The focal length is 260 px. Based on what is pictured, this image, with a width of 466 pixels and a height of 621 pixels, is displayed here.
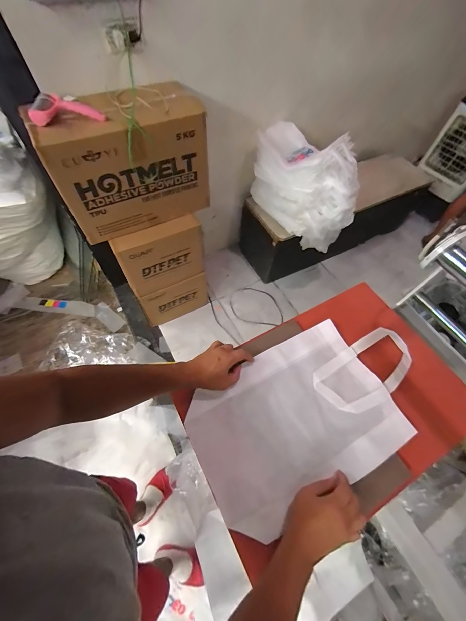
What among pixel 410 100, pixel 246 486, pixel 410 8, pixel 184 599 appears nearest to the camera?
pixel 246 486

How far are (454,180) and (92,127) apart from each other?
245.7 cm

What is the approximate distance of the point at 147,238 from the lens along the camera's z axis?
112.6cm

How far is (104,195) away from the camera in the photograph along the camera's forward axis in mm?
880

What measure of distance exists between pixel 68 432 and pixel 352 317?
1.393 metres

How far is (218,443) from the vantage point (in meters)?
0.511

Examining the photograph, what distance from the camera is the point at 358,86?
1.422 metres

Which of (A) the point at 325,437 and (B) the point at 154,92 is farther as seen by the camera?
(B) the point at 154,92

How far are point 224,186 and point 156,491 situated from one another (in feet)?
5.271

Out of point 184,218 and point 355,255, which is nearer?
point 184,218

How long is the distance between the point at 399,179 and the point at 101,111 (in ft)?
6.253

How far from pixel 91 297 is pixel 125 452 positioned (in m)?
1.007

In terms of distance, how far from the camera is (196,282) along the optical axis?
1396 millimetres

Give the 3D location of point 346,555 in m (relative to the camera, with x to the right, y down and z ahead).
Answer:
(0.301, 0.651, 0.682)

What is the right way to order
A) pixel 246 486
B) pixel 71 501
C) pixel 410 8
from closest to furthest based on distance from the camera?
pixel 71 501, pixel 246 486, pixel 410 8

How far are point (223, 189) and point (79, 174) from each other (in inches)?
34.42

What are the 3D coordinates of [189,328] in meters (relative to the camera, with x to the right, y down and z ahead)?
(-0.270, 0.113, 1.600)

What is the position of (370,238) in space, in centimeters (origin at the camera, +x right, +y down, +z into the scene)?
(107.3, -56.3, 199.7)

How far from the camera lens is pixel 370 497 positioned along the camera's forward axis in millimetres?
460

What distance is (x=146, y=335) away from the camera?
59.09 inches

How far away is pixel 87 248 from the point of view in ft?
4.580

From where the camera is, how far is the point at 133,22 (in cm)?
77.7

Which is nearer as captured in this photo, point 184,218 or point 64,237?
point 184,218
